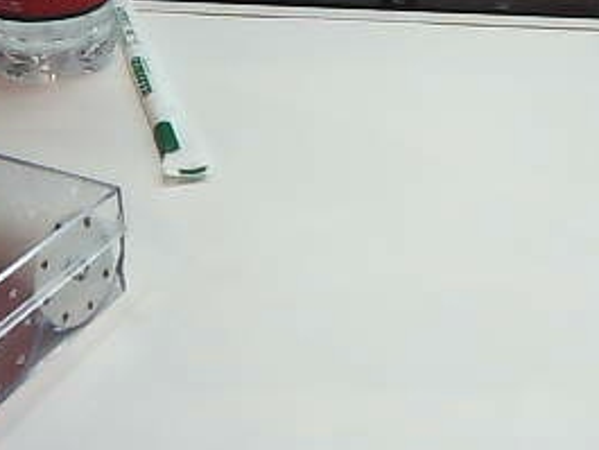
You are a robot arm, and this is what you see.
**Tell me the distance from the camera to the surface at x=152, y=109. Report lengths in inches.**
About 20 inches

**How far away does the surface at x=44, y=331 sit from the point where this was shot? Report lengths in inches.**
About 14 inches

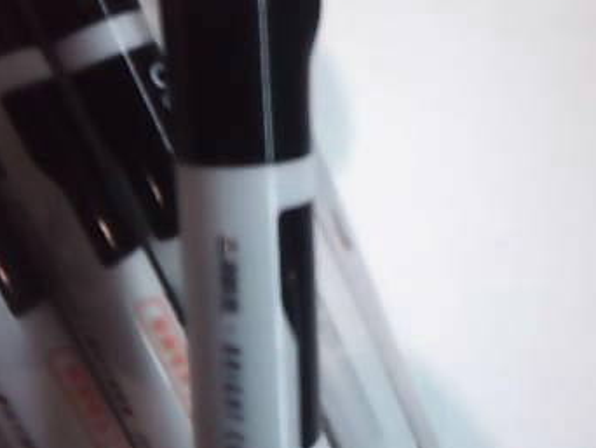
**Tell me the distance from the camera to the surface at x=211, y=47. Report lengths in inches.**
About 3 inches

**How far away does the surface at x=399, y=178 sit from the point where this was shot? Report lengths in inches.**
About 6 inches

